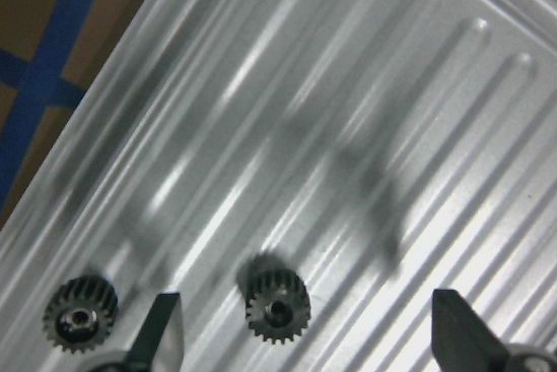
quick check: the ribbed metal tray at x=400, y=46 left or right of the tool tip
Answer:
Right
